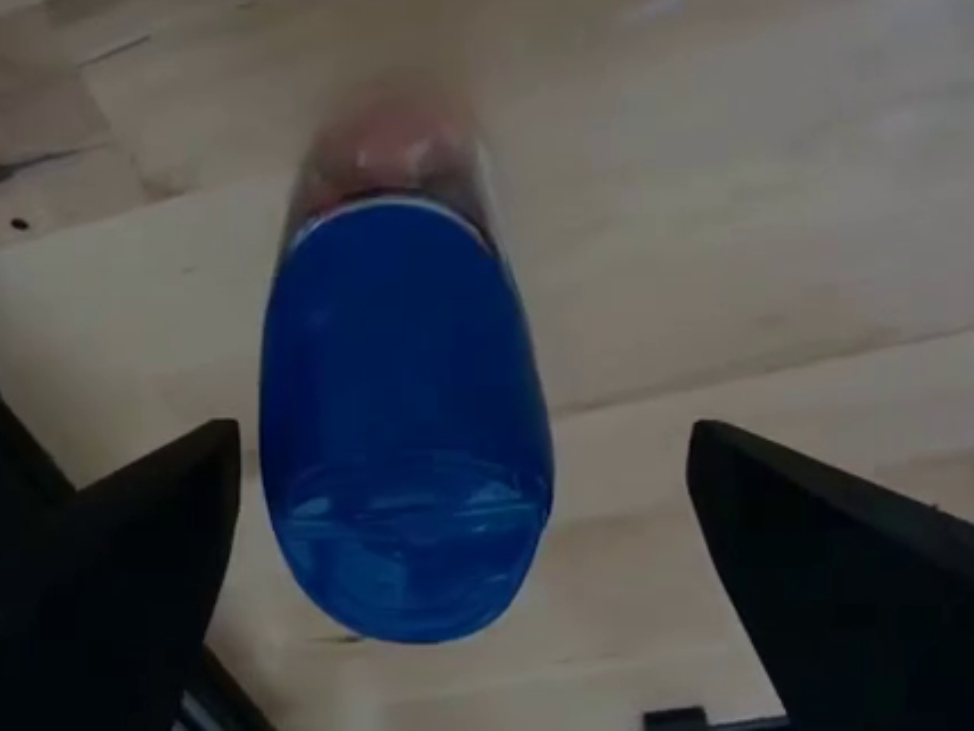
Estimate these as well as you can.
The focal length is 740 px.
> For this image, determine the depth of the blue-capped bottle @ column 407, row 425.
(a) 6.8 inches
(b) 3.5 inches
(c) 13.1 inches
(b)
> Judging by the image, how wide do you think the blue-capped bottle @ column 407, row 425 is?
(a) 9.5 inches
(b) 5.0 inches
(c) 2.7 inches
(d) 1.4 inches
(d)
